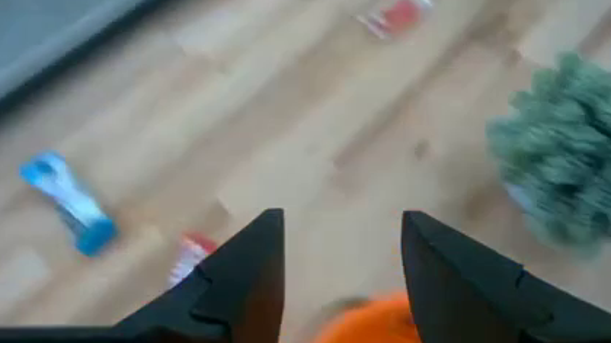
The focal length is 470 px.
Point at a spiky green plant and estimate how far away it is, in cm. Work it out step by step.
Location: (597, 143)
Edge pixels: (596, 65), (609, 239)
Size in pixels = √((609 − 596)² + (239 − 65)²) = 174 px
Physical size ≈ 11.8 cm
Distance = focal length × physical size ÷ size in pixels = 470 × 11.8 ÷ 174 = 31.9 cm
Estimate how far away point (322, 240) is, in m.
0.392
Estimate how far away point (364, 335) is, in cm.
26.9
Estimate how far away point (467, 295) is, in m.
0.073
